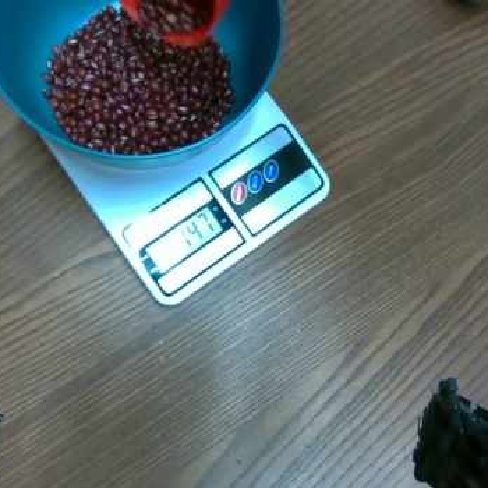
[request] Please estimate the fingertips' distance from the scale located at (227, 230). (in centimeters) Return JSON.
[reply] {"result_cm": 22.8}
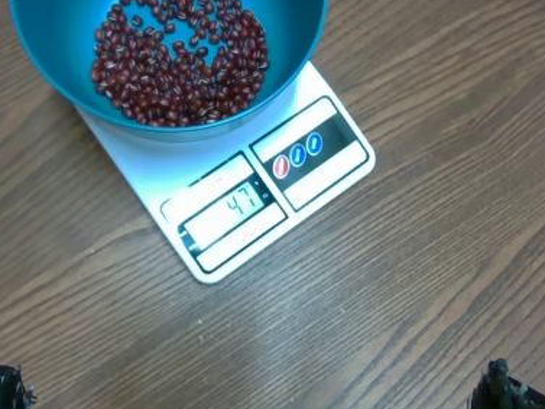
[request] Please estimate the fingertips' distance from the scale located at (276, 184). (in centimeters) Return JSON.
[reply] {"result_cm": 23.2}
